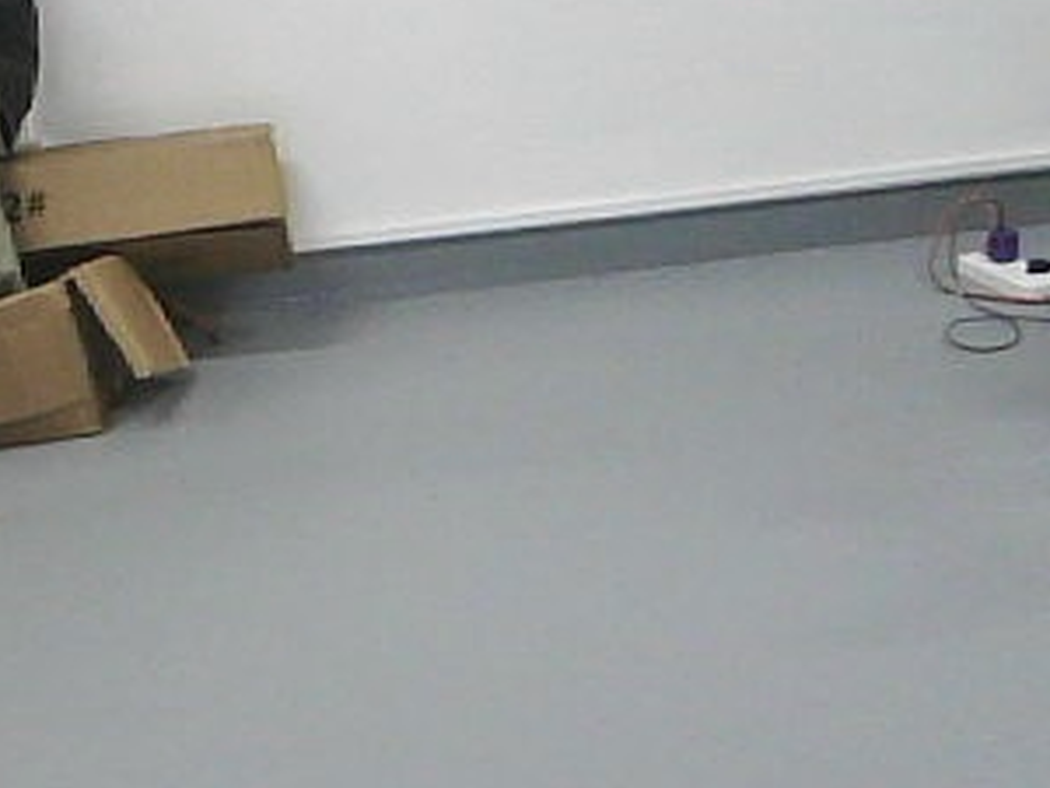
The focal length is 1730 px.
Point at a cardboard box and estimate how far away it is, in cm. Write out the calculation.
Location: (190, 204)
Edge pixels: (137, 137), (154, 283)
Apparent span = √((154 − 137)² + (283 − 137)²) = 147 px
Real span ≈ 24.2 cm
Depth = focal length × real span / apparent span = 1730 × 24.2 / 147 = 284.8 cm
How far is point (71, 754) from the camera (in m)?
1.929
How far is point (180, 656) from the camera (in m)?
2.108
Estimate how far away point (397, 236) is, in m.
3.206
